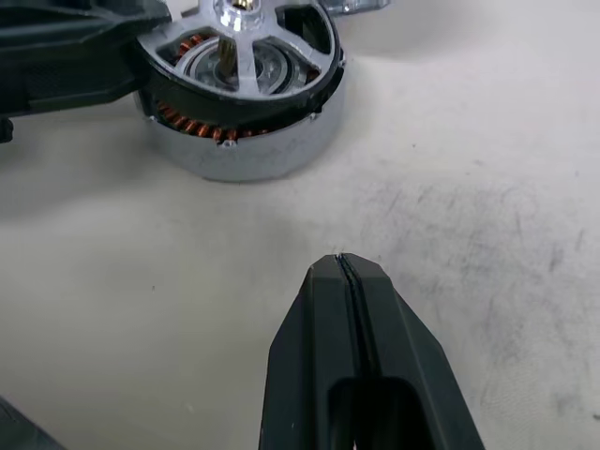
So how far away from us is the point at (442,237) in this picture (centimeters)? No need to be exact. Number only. 15
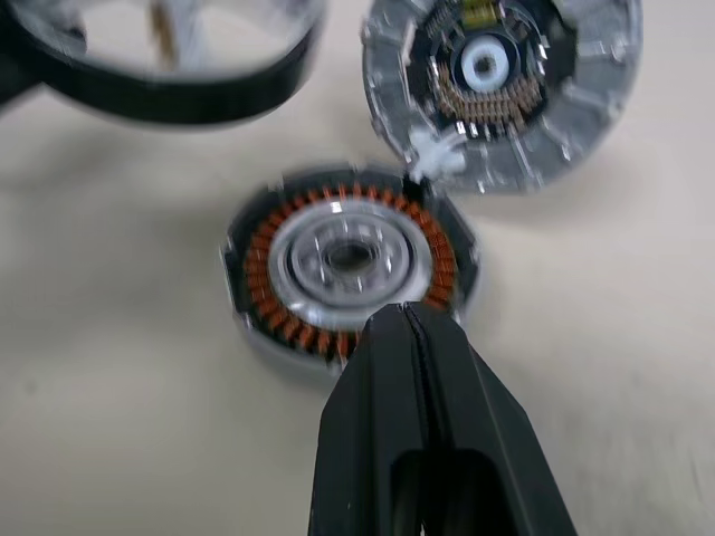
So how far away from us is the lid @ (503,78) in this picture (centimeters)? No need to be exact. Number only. 16
